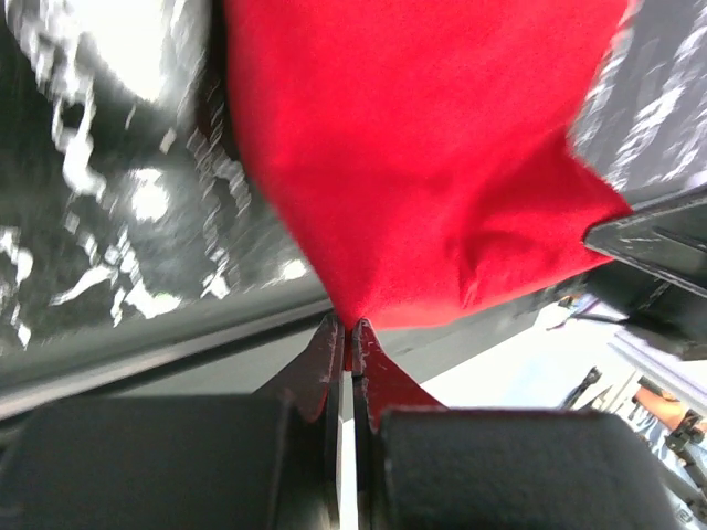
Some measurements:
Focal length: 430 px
<question>Can you see whether point (240, 126) or point (37, 75) is farther from the camera?</question>
<answer>Point (240, 126)</answer>
<question>Can you see whether point (521, 266) or point (360, 56) is farther from the camera?</question>
<answer>Point (521, 266)</answer>
<question>Can you see whether point (228, 129) or point (644, 82) is farther from the camera?</question>
<answer>Point (644, 82)</answer>
<question>Checking: how far is point (123, 311) from my camera right now? A rough figure will do.</question>
<answer>19cm</answer>
<question>Point (228, 129) to point (521, 266), how far? A rough figure will do.</question>
<answer>17cm</answer>
<question>Kindly provide the distance between point (240, 126) and point (360, 56). A rough figure will do.</question>
<answer>6cm</answer>
<question>Distance of point (37, 75) relative to point (123, 311)? A rough figure will do.</question>
<answer>10cm</answer>
